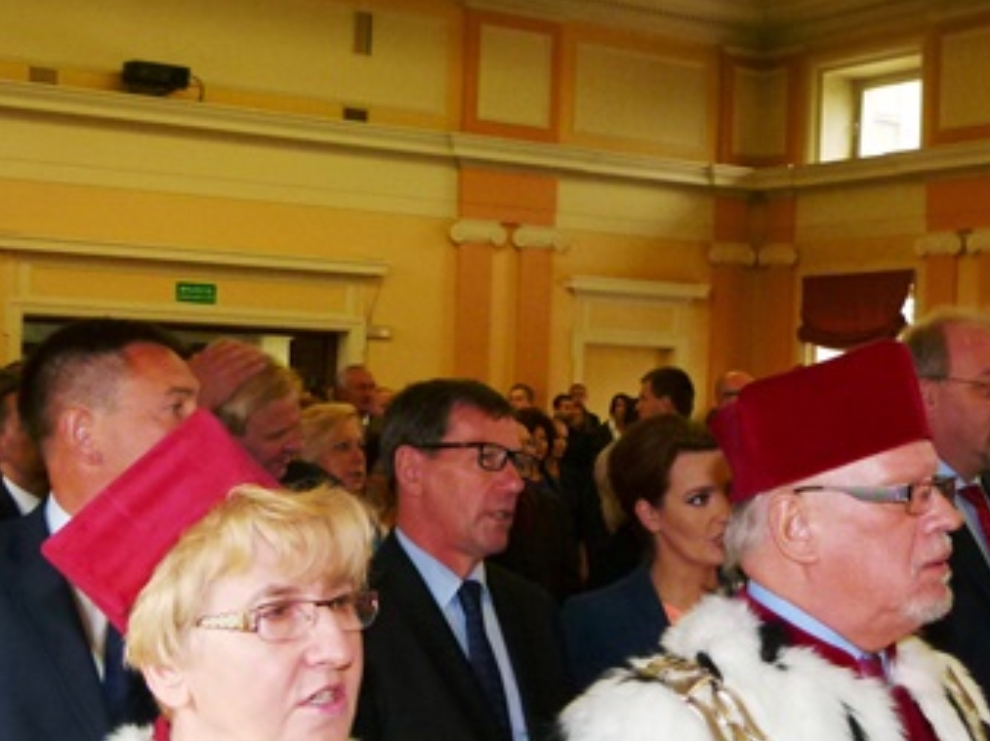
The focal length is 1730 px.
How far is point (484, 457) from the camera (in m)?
2.289
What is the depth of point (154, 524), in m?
1.387
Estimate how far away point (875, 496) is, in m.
1.600
